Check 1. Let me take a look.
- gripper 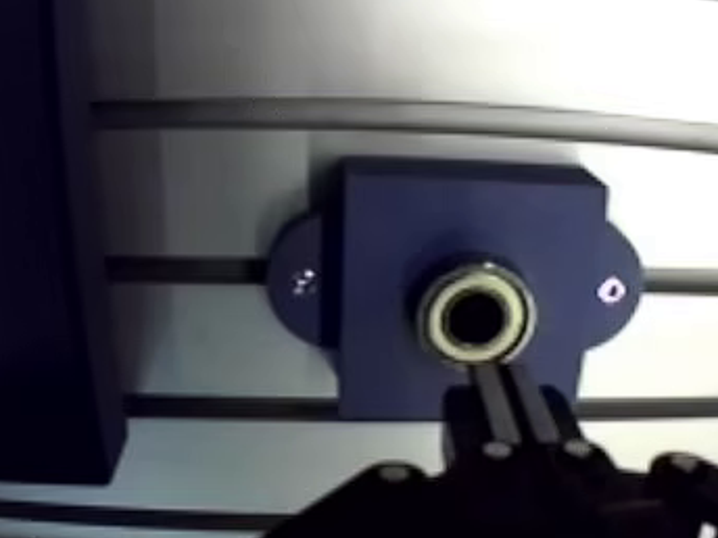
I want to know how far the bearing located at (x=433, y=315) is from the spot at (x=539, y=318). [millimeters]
34 millimetres

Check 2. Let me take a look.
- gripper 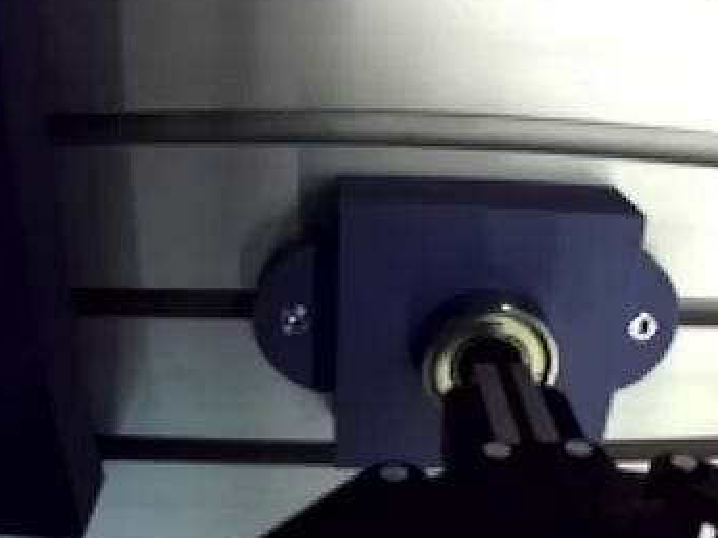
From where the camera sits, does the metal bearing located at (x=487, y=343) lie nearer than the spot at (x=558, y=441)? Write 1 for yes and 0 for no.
0

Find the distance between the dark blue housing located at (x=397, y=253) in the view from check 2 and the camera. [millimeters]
188 millimetres

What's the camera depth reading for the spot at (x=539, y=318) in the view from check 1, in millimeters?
231 millimetres

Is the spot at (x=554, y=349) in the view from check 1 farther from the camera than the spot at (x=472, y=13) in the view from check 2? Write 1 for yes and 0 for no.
1

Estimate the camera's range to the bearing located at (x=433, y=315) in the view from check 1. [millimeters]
221 millimetres

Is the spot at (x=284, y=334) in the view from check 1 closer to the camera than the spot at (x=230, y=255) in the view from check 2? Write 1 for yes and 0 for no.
0

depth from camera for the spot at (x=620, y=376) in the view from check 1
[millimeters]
268 millimetres

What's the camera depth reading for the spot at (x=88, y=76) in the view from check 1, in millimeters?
222 millimetres

